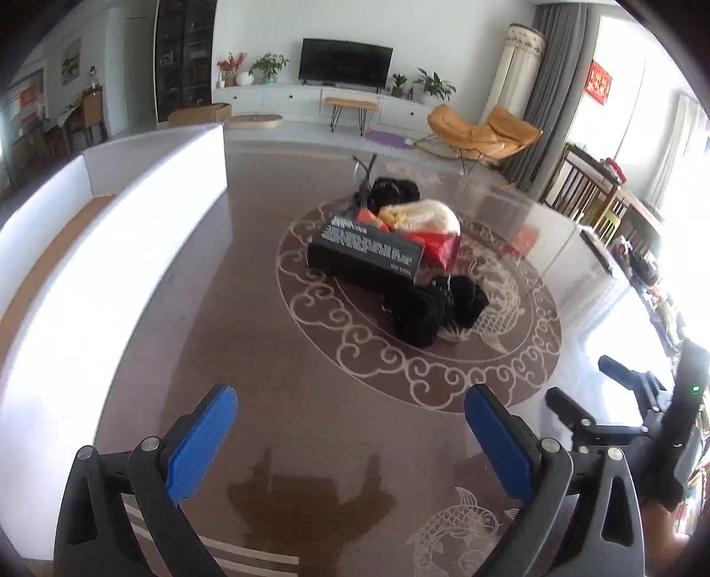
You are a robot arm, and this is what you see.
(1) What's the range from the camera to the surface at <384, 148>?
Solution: 198.6 cm.
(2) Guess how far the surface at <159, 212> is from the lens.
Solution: 20.7 cm.
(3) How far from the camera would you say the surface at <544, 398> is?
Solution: 21.7 cm.
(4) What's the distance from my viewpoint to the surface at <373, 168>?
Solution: 46.6 cm.
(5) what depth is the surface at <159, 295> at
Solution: 22.6 cm.
